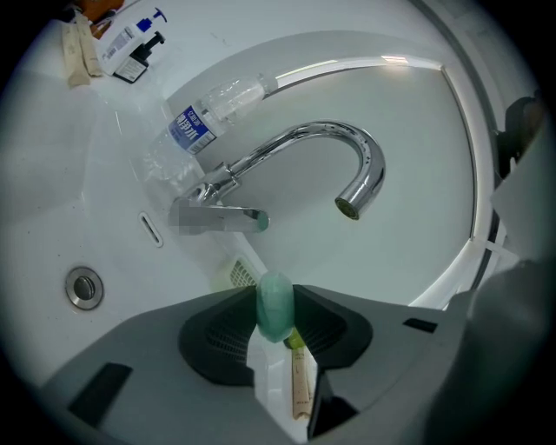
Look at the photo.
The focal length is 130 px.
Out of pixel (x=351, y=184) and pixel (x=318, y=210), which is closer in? pixel (x=351, y=184)
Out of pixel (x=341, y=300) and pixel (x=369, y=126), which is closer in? pixel (x=341, y=300)
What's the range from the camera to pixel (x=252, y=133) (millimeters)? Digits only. 389
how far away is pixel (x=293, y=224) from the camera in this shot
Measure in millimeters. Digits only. 474
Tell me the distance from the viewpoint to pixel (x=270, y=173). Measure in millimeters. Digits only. 426
